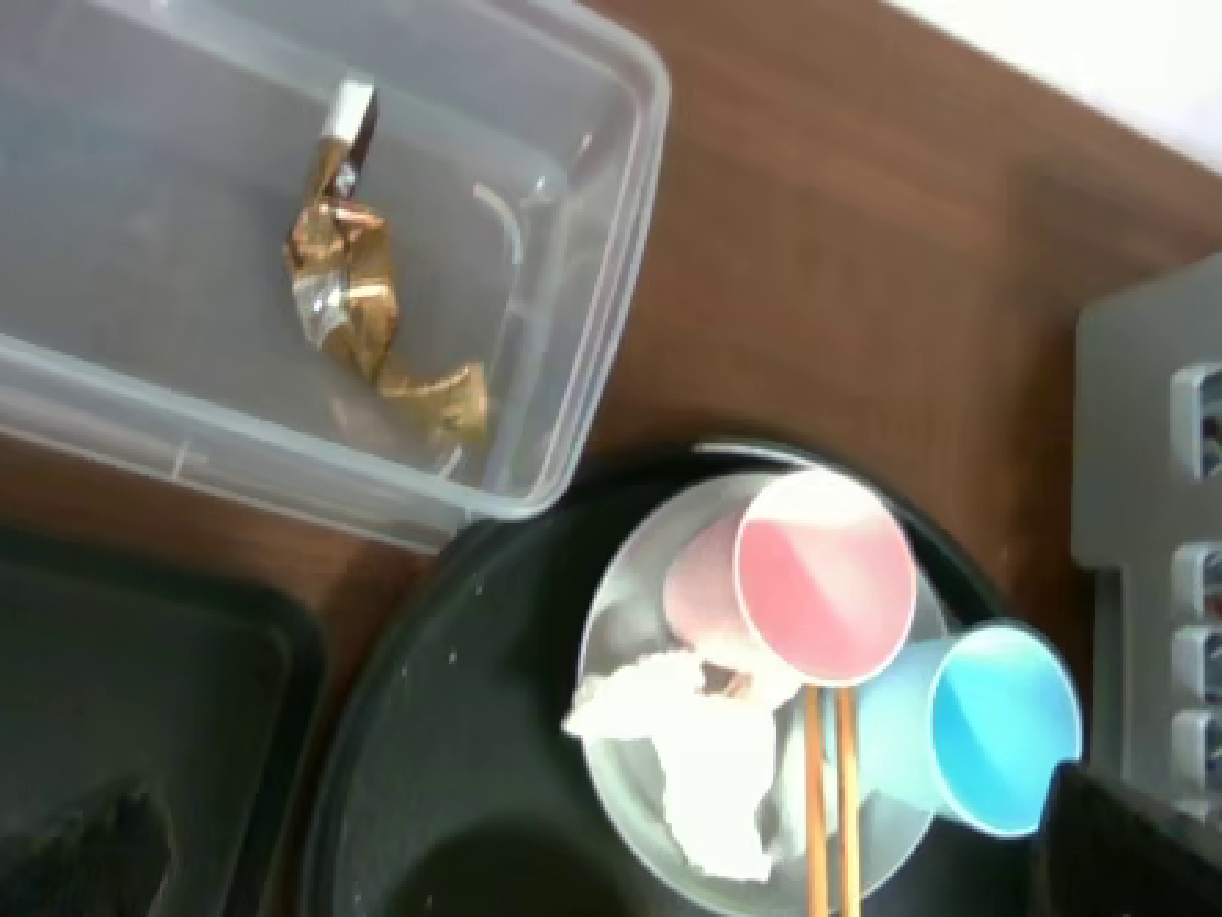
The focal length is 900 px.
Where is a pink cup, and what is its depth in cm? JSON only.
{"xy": [791, 579], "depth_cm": 33.0}
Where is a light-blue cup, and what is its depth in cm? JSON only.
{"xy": [970, 714], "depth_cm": 37.0}
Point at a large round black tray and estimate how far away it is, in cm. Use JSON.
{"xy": [474, 868], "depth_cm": 34.2}
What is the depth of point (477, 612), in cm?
36.2
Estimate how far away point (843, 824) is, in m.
0.367
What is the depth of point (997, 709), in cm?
36.8
